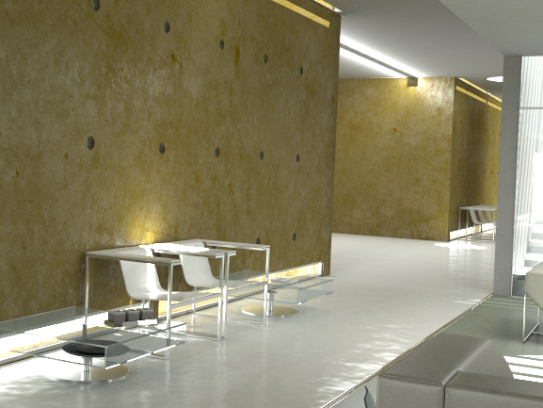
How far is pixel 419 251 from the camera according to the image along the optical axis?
14.8m

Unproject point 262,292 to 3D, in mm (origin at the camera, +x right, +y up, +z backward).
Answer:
(-91, -810, -7719)

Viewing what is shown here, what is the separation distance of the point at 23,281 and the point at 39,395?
0.97 meters

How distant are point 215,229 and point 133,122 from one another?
1.74 metres

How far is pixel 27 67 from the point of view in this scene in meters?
5.24

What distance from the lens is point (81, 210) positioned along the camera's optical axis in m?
5.87

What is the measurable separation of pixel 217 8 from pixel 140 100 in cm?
157

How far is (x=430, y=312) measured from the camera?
27.1 ft

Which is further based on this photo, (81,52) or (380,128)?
(380,128)

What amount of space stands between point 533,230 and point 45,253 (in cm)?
599

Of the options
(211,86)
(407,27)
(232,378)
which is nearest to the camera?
(232,378)

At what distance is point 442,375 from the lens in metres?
3.21

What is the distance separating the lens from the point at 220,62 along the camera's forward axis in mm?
7703

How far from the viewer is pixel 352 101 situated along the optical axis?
17.8 meters

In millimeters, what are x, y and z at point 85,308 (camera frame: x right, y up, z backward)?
(-1286, -723, -5703)

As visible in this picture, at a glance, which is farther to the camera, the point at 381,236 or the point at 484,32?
the point at 381,236

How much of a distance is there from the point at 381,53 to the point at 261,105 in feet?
19.4

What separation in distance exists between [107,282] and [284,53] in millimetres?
3865

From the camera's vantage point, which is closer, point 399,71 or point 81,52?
point 81,52

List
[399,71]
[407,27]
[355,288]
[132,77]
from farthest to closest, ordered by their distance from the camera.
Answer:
[399,71] > [407,27] > [355,288] > [132,77]

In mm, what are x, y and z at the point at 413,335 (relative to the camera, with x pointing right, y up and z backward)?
(1154, -1075, -7016)

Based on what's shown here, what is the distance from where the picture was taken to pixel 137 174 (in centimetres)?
652

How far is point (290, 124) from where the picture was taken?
9323mm
